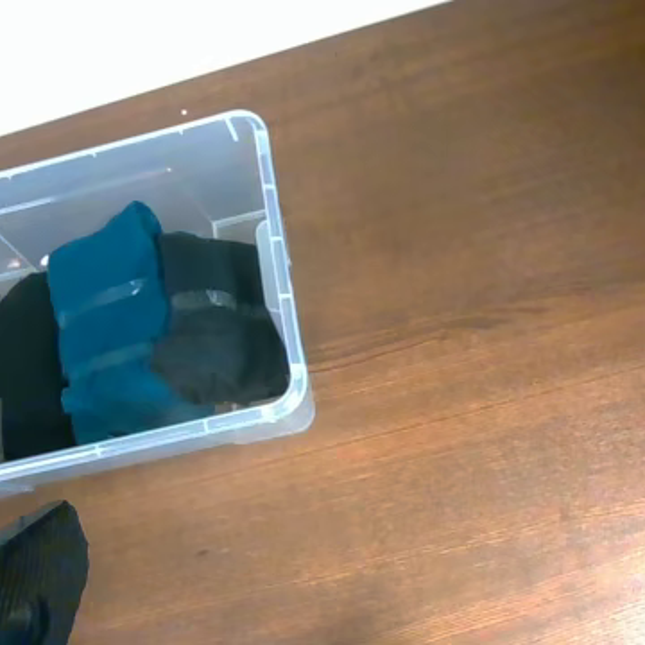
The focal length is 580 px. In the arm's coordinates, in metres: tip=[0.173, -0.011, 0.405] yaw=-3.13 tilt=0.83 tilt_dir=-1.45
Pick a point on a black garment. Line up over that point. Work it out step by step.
Black garment: pixel (219, 355)
Spot straight below the gripper: (419, 555)
Gap right in the image ≈ -0.160 m
Gap up in the image ≈ 0.154 m
Image right, in the arm's axes = (cos(yaw), sin(yaw)) = (cos(-3.13), sin(-3.13)) = (-1.000, -0.012)
Image up, in the arm's axes = (-sin(yaw), cos(yaw)) = (0.012, -1.000)
Move = gap right · image right + gap up · image up = -0.160 · (-1.000, -0.012) + 0.154 · (0.012, -1.000) = (0.162, -0.152) m
Goal = tip + move = (0.173, -0.011) + (0.162, -0.152) = (0.335, -0.163) m
Distance to move = √(0.162² + (-0.152)²) = 0.222 m
Lined up to begin with (within 0.02 m)? 0.222 ≥ 0.02, so no
